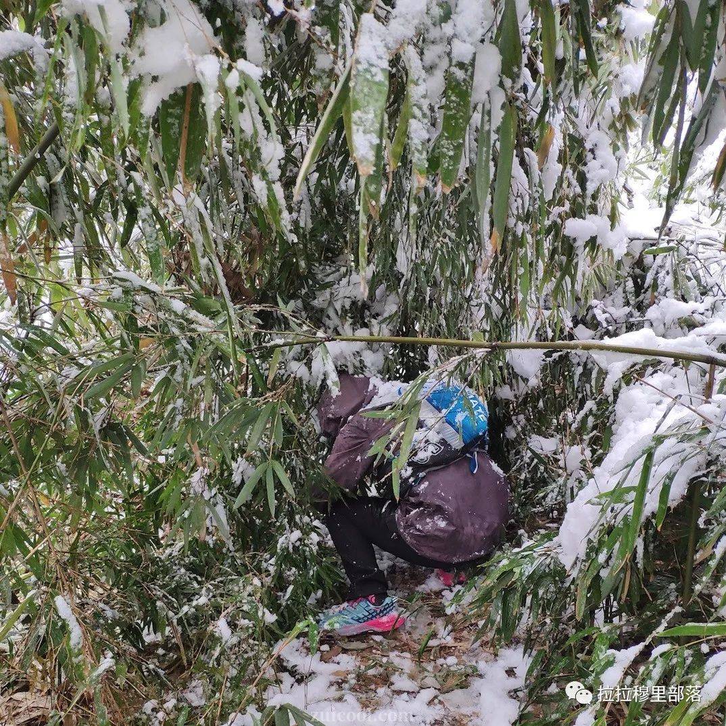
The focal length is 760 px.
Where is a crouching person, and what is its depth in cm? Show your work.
Location: (427, 498)
Edges: (381, 631), (427, 384)
Span in the image = sqrt((427 - 381)^2 + (631 - 384)^2) = 251 px
Actual span: about 74.6 cm
Distance = focal length * actual span / span in the image = 760 * 74.6 / 251 = 225.9 cm
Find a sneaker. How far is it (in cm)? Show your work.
Location: (362, 616)
Edges: (318, 620), (402, 614)
Span in the image = sqrt((402 - 318)^2 + (620 - 614)^2) = 84 px
Actual span: about 25.5 cm
Distance = focal length * actual span / span in the image = 760 * 25.5 / 84 = 230.7 cm
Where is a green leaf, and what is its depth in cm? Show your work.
Location: (368, 92)
Edges: (365, 176), (371, 13)
Span in the image = sqrt((371 - 365)^2 + (176 - 13)^2) = 163 px
Actual span: about 23.7 cm
Distance = focal length * actual span / span in the image = 760 * 23.7 / 163 = 110.5 cm
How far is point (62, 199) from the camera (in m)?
1.77
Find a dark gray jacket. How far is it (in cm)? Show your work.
Location: (434, 491)
Edges: (320, 404), (495, 542)
Span in the image = sqrt((495 - 320)^2 + (542 - 404)^2) = 223 px
Actual span: about 66.0 cm
Distance = focal length * actual span / span in the image = 760 * 66.0 / 223 = 224.9 cm
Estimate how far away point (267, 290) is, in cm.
246.2
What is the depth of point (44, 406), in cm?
177.6
